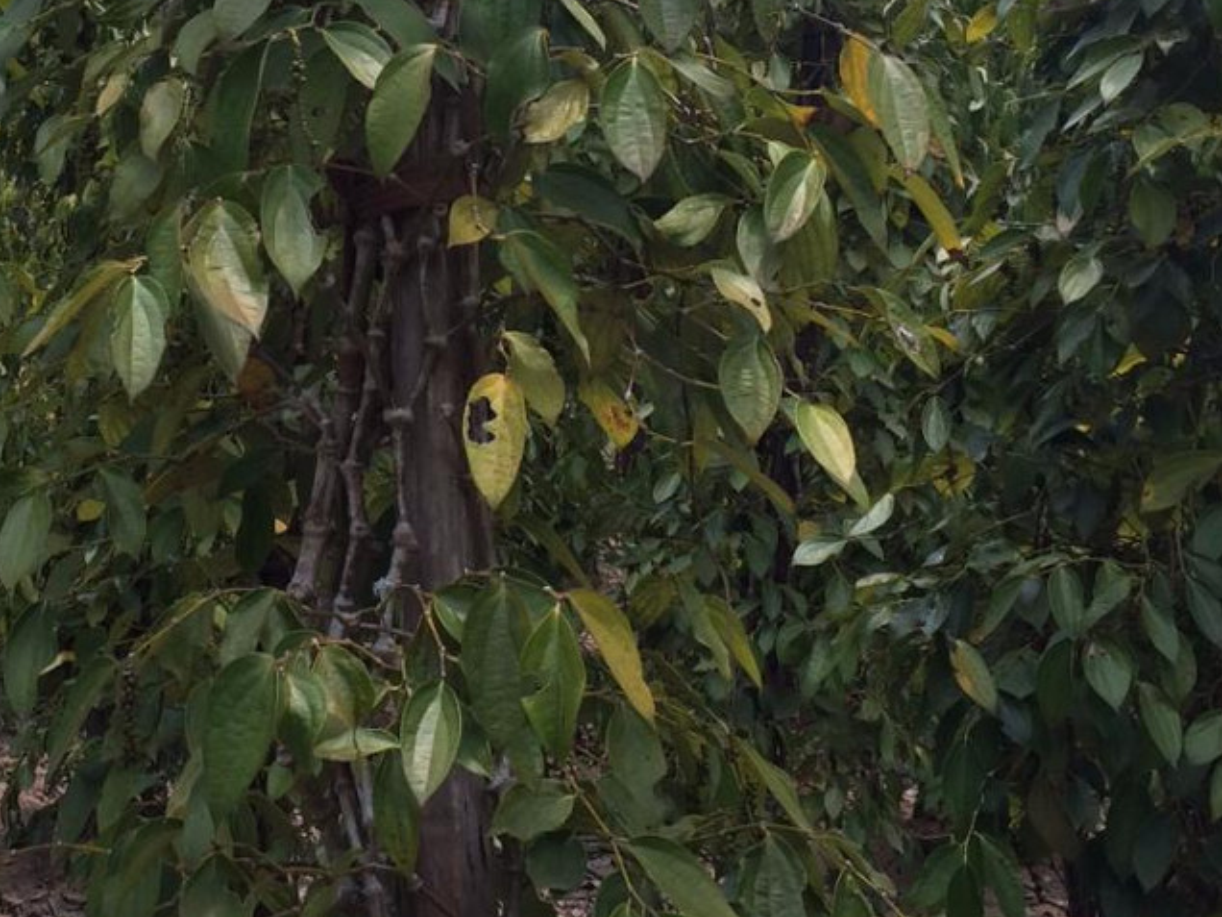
The actual length of the green leaf near column 239, row 729 is close to 13 cm.
From the green leaf near column 239, row 729 to the yellow leaf near column 615, row 648 it is 32 cm.
End to end, the yellow leaf near column 615, row 648 spans about 12 cm.
Relative to the camera, the yellow leaf near column 615, row 648 sits at a depth of 226 cm.
